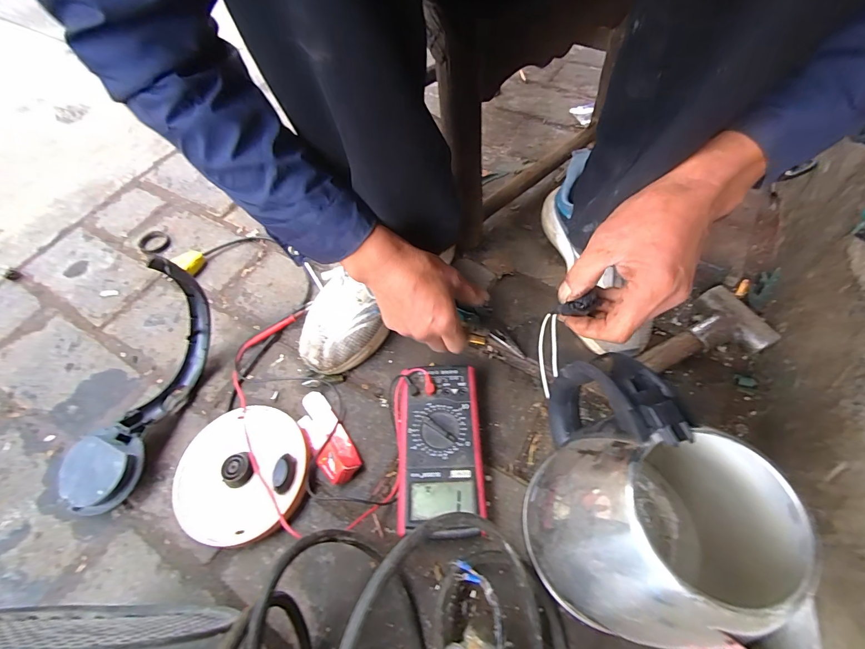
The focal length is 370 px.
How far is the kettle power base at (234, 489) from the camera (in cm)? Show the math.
Opposite edges: (237, 408), (237, 547)
Actual size ≈ 15.3 cm
Apparent size = 547 - 408 = 139 px
Depth = focal length * actual size / apparent size = 370 * 15.3 / 139 = 40.7 cm
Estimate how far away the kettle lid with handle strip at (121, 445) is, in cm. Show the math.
Opposite edges: (192, 276), (87, 515)
Actual size ≈ 29.6 cm
Apparent size = sqrt((192 - 87)^2 + (515 - 276)^2) = 261 px
Depth = focal length * actual size / apparent size = 370 * 29.6 / 261 = 42.0 cm
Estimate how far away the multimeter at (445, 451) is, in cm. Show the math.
Opposite edges: (436, 365), (442, 515)
Actual size ≈ 16.4 cm
Apparent size = sqrt((442 - 436)^2 + (515 - 365)^2) = 150 px
Depth = focal length * actual size / apparent size = 370 * 16.4 / 150 = 40.5 cm
